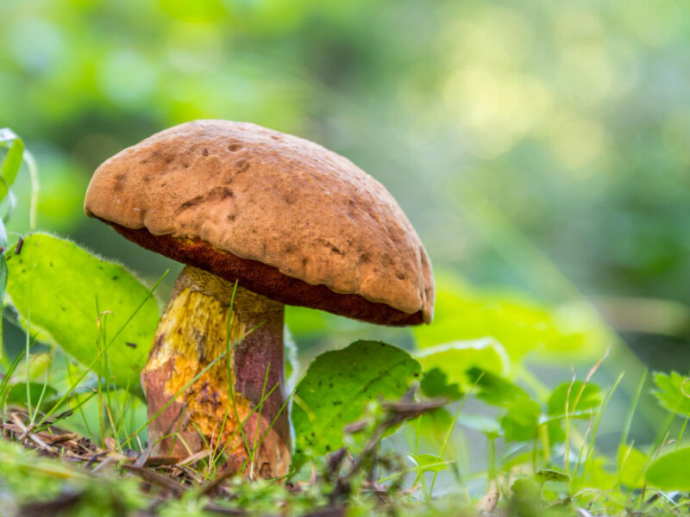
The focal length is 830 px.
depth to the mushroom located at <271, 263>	0.26 metres
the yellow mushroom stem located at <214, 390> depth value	0.30 metres
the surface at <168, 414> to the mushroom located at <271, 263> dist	0.07 metres
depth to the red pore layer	0.27 metres
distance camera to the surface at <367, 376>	0.31 metres
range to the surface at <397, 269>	0.28 metres
